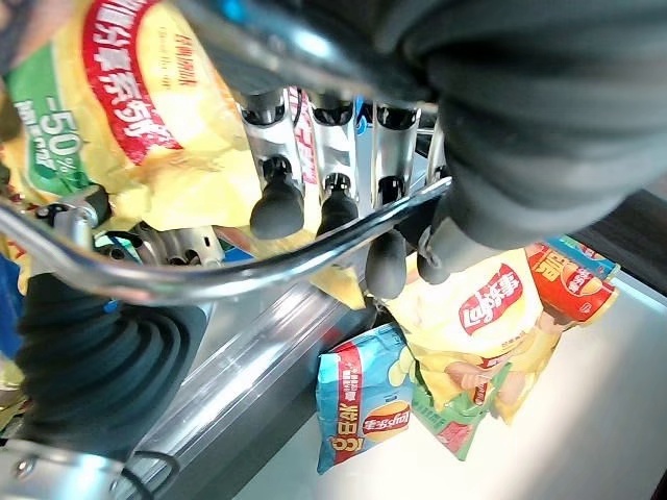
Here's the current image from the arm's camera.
Relative to point x=485, y=225, how far back does point x=369, y=445 sit, in inches? Use a full sentence.
The depth offset of point x=369, y=445 relative to point x=485, y=225 is 13.5 inches.
Could you tell me how far apart point x=279, y=192 and point x=485, y=225 really are, in inches? Use a full sentence.
The 3D distance between point x=279, y=192 and point x=485, y=225 comes to 3.3 inches.
Of the two, point x=471, y=363 and point x=507, y=388, which is closest to the camera? Use a full sentence.
Measured from the camera, the closer of point x=471, y=363 and point x=507, y=388 is point x=471, y=363.
